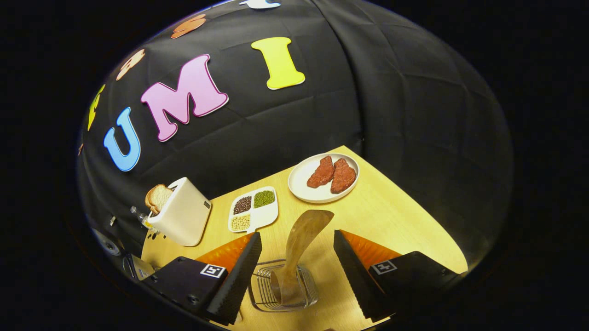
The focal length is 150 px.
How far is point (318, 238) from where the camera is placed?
0.28 meters

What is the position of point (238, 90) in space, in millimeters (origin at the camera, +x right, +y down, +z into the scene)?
(-223, -342, 460)

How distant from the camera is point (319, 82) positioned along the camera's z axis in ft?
1.79

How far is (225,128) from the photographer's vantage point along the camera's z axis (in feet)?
1.68

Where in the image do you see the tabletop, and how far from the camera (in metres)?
(395, 216), 0.248 metres

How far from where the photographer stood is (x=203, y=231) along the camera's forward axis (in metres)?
0.37

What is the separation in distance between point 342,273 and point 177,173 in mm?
714

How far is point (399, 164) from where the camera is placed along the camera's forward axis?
2.231 ft

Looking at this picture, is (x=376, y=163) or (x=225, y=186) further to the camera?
(x=376, y=163)

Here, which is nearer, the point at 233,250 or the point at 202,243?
the point at 233,250

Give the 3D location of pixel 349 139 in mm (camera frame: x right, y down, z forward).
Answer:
(288, -183, 751)

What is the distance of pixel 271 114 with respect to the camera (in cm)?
55.3

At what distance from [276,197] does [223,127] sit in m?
0.38

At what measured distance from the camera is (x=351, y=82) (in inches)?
23.28

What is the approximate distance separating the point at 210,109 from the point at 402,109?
32.88 inches

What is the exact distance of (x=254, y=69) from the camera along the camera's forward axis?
43.7cm

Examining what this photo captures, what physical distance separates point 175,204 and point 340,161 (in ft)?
1.67
